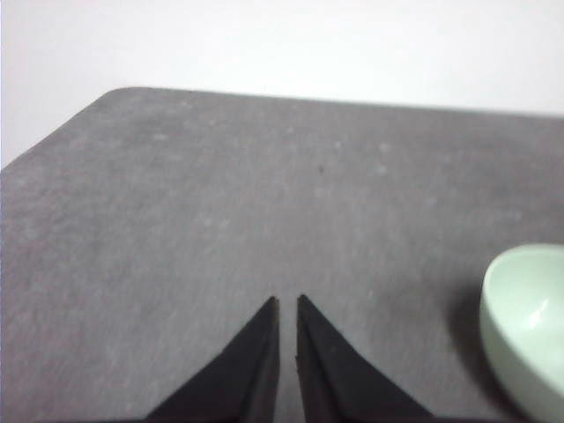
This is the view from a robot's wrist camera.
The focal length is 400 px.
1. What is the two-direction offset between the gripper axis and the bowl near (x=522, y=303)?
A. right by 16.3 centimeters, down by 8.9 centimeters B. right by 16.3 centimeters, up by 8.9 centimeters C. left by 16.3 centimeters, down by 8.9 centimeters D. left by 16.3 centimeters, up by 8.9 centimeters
A
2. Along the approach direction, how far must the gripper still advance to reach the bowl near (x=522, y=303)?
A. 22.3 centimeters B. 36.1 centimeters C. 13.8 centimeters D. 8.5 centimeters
C
